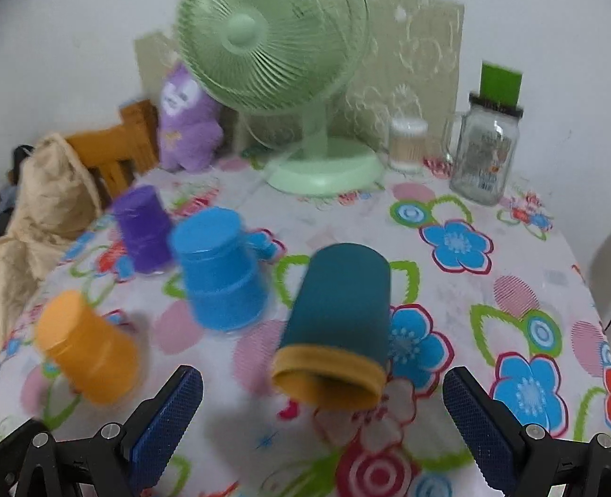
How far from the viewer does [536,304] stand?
0.206 metres

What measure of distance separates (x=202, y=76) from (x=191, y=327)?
0.903 feet

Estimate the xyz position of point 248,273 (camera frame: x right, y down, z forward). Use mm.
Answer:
(-41, 18, 204)

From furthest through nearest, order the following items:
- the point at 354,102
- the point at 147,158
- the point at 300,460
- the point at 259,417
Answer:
the point at 147,158, the point at 354,102, the point at 259,417, the point at 300,460

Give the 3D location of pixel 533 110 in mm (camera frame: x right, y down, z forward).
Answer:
(369, -248, 332)

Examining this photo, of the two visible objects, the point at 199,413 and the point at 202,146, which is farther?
the point at 202,146

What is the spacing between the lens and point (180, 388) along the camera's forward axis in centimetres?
8.7

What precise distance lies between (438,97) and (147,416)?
504 mm

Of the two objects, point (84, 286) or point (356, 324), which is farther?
point (84, 286)

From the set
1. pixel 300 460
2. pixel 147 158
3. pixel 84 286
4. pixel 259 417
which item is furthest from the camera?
pixel 147 158

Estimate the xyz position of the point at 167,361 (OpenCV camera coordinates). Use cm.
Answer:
(-11.3, 8.6, 20.1)

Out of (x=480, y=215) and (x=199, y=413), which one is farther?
(x=480, y=215)

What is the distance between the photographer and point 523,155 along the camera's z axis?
0.387m

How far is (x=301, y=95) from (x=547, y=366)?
339mm

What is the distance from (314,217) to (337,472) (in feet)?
0.837

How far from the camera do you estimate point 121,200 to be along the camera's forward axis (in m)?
0.257

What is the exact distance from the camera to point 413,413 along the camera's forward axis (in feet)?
0.510

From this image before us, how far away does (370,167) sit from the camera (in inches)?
15.09

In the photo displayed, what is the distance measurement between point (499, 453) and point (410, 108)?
1.557 ft

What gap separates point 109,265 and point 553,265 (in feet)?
1.748

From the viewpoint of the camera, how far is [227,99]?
0.296 m

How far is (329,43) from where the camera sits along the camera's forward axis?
0.218 metres

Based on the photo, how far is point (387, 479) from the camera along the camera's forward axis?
0.410 feet
